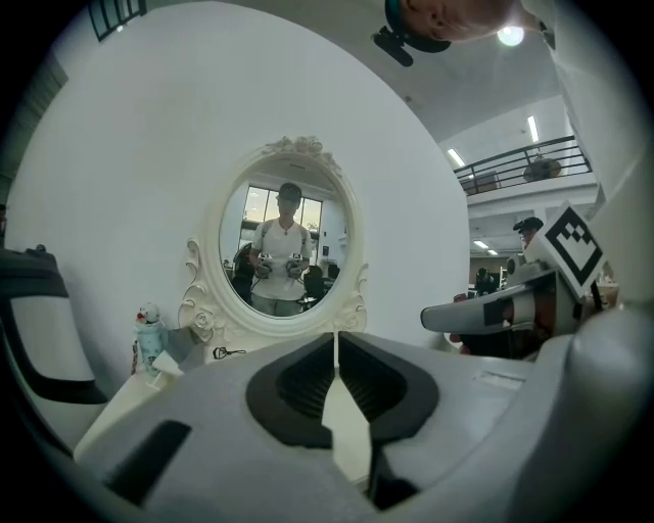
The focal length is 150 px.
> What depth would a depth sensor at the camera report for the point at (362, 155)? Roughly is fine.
608 millimetres
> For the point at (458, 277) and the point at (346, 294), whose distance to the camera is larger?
the point at (458, 277)
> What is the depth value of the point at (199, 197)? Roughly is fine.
358 millimetres
